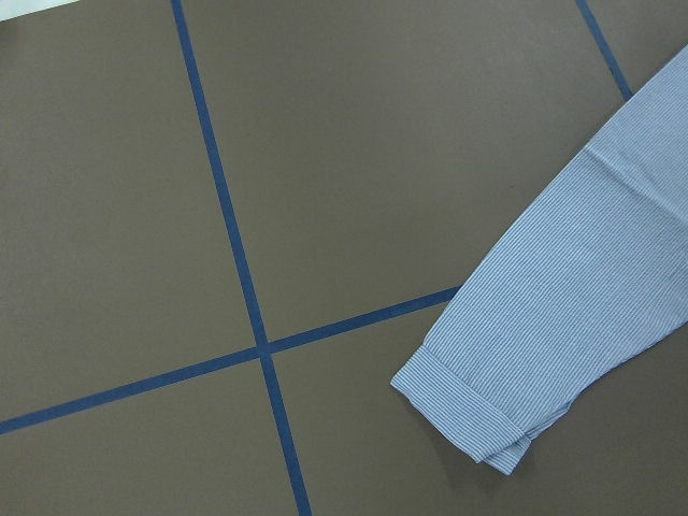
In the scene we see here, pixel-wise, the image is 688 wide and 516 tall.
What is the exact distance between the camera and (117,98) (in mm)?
488

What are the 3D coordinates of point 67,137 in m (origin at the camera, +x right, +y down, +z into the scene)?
(-0.266, -0.119, 0.478)

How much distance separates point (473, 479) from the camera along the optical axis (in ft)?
1.32

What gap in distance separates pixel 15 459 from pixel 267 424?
208 millimetres

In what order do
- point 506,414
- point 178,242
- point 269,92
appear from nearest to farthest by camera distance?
point 506,414, point 178,242, point 269,92

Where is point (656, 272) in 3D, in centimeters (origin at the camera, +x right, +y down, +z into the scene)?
(27.7, 1.0, 44.3)

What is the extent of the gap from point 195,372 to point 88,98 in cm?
28.9

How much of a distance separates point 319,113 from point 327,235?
12.4 cm

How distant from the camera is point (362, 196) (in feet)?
1.52

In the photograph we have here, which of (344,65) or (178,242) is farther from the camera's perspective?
(344,65)

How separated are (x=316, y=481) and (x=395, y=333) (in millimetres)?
136

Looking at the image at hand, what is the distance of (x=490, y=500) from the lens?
1.312ft

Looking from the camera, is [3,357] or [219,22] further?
[219,22]

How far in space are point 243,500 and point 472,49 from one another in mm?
464

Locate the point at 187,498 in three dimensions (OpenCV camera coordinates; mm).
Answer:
(-126, 191, 401)

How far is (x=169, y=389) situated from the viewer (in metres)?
0.42

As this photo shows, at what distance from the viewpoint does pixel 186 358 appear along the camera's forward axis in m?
0.43

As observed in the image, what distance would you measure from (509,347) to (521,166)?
6.71 inches

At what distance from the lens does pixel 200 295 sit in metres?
0.44

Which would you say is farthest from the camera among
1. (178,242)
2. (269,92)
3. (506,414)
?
(269,92)

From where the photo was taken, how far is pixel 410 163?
1.542 ft

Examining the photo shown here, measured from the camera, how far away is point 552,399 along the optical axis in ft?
1.36
